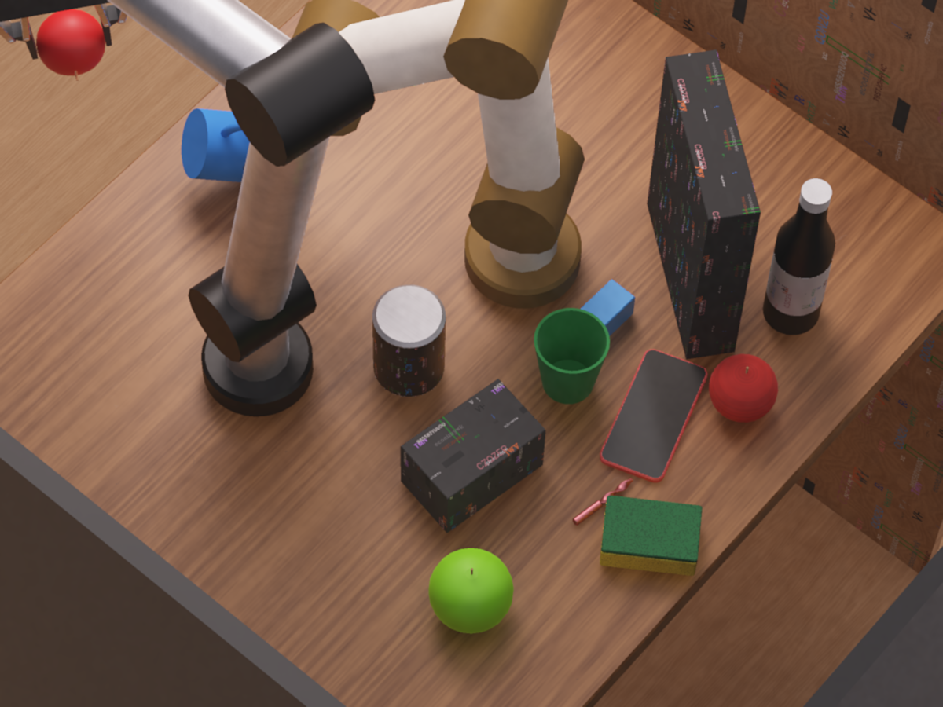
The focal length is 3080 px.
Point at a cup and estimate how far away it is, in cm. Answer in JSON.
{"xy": [570, 353], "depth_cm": 319.5}
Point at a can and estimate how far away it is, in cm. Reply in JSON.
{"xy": [409, 340], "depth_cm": 308.8}
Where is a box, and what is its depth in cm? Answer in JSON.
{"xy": [472, 455], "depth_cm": 306.3}
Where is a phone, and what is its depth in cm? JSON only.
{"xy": [653, 415], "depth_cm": 316.7}
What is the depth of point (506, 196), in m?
3.08
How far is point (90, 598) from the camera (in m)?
2.58
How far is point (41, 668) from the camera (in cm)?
286.4
